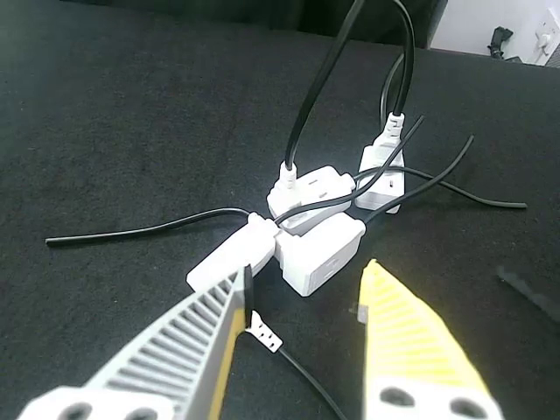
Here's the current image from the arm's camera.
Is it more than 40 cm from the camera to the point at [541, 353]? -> nope
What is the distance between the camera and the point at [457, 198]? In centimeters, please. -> Roughly 28 cm from the viewpoint.
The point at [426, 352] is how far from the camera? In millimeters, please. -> Roughly 87 mm from the viewpoint.
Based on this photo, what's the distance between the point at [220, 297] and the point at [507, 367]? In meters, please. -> Straight line: 0.18 m.
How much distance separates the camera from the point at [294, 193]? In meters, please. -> Its depth is about 0.23 m.
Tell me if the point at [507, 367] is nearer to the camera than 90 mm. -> nope
